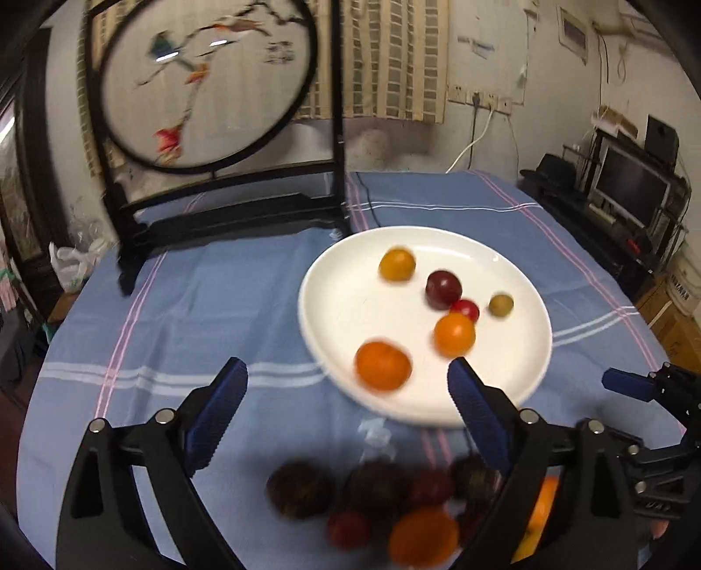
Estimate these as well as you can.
<question>If a person carried the large orange at (384, 366) to the yellow-orange fruit at (397, 264), would they be moving it farther from the camera or closer to the camera?</question>
<answer>farther</answer>
<question>Fingers open to 2.2 cm. Is the yellow-orange fruit at (397, 264) narrow enough for them? Write 1 for yes and 0 for no.</question>
<answer>0</answer>
<question>Getting the white plate at (333, 281) to the dark plum at (444, 288) means moving it which way on screen, right or left?</question>
<answer>right</answer>
<question>In relation to the white plate at (333, 281), is the greenish fruit at (500, 305) right or left in the image?</question>
<answer>right</answer>
<question>When the greenish fruit at (500, 305) is moved to the large orange at (384, 366), does it go right or left in the photo?</question>
<answer>left</answer>
